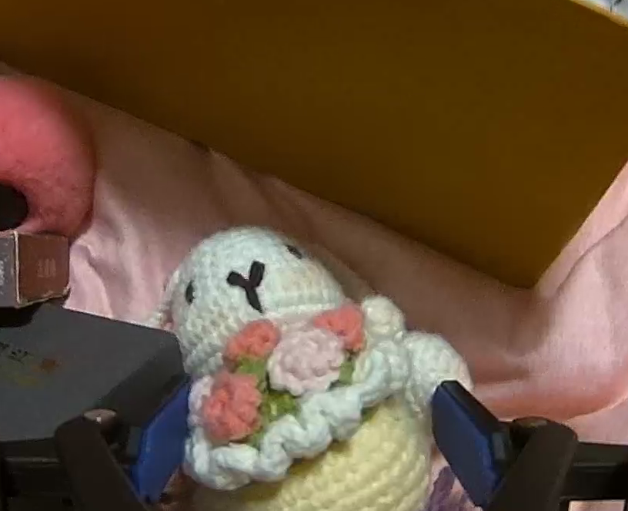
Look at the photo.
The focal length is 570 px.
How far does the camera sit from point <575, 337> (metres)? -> 0.166
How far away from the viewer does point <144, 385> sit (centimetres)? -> 14.4
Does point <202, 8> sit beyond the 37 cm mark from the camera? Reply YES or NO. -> NO
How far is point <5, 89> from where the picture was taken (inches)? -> 7.8
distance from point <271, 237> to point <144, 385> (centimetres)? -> 6.3
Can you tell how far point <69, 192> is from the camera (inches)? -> 8.0
